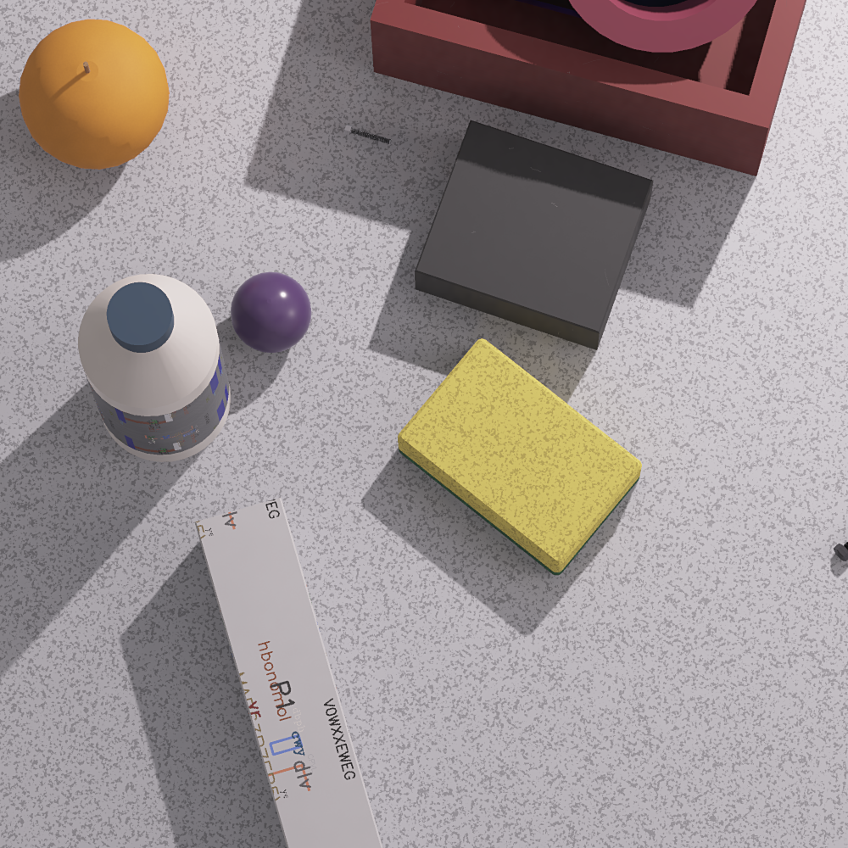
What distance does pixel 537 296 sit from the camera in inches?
72.65

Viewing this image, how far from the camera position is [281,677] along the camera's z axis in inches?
70.55

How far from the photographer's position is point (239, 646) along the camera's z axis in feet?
5.892

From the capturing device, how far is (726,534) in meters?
1.848

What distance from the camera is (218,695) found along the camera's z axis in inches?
72.08

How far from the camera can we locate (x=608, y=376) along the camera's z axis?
1869 mm

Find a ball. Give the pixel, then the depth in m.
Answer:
(270, 312), 1.838 m

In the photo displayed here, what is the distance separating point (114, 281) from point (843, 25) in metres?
0.390

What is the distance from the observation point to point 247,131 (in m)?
1.902

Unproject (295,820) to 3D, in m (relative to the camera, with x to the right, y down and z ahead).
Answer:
(-0.060, 0.186, 1.775)

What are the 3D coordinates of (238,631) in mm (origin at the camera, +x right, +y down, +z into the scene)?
(-88, 99, 1798)

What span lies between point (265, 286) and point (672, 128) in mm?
215

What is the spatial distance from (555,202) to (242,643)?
10.55 inches

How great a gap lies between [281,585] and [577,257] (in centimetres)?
21.9

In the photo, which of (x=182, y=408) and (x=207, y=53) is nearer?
(x=182, y=408)

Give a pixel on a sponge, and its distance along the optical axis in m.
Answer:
(519, 456), 1.832 m

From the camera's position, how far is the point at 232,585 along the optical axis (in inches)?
71.00
